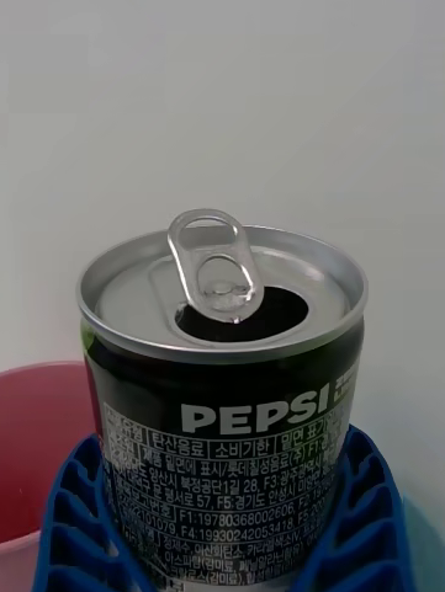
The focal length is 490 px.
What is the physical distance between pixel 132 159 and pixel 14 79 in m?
0.100

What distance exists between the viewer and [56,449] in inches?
14.86

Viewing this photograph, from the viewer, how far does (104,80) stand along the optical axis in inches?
10.21

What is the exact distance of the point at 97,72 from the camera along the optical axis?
259 mm

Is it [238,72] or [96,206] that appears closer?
[238,72]

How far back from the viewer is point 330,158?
0.222 meters

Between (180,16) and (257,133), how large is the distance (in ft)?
0.224

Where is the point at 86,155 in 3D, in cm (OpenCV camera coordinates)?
(-8.1, -8.4, 28.5)

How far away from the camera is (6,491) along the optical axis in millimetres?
367

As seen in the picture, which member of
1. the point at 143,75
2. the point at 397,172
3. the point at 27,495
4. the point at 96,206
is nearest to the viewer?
the point at 397,172

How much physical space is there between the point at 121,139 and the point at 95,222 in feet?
0.190

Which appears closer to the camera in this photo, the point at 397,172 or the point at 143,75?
the point at 397,172

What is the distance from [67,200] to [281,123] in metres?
0.152

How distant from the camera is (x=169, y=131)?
25.3 cm

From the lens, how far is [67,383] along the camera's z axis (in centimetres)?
35.9

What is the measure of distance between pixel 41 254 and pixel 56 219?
0.036m

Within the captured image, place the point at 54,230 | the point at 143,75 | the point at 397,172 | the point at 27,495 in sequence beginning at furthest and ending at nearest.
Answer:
the point at 27,495 > the point at 54,230 > the point at 143,75 > the point at 397,172

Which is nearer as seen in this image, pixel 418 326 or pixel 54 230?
pixel 418 326

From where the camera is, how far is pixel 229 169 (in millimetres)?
247

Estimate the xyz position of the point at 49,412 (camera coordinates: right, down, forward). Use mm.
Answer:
(-130, 88, 367)

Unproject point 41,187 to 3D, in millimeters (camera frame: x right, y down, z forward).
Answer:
(-120, -72, 316)

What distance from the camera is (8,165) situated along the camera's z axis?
327 mm

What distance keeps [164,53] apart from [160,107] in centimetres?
2.6
